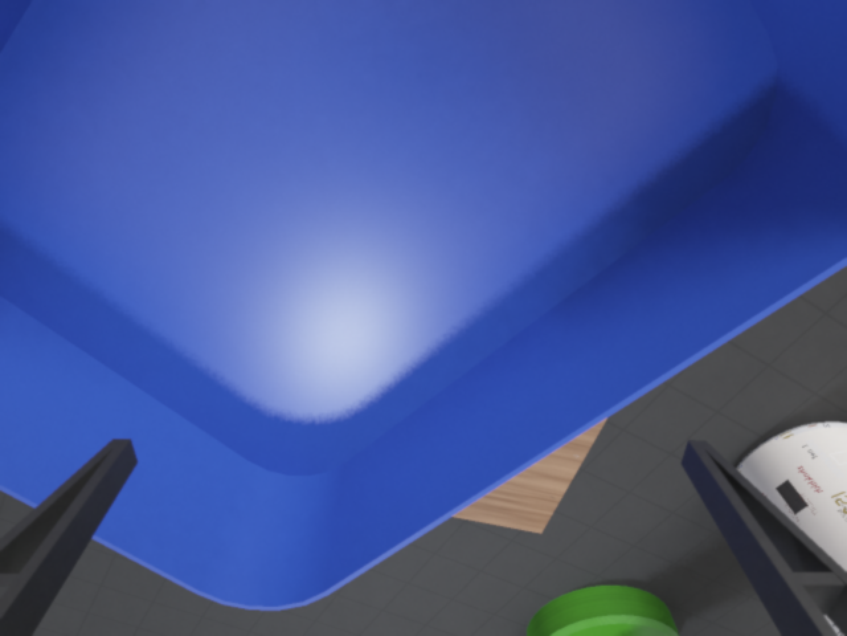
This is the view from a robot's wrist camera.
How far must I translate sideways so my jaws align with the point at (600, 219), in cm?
The horizontal offset in the image from the tool tip to the point at (600, 219) is 7 centimetres to the right.

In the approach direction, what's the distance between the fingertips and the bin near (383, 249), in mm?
The remaining forward travel before the fingers are even with the bin near (383, 249) is 115 millimetres.

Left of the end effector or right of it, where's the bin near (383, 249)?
In the photo, the bin near (383, 249) is found to the left of the gripper.

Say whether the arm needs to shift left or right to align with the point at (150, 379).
To center on the point at (150, 379), the arm must translate left.

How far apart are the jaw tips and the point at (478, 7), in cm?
Measured from the fingertips, the point at (478, 7) is 14 centimetres away.

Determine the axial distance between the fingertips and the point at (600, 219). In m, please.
Looking down the gripper's axis, the fingertips are behind the point at (600, 219) by 0.11 metres.

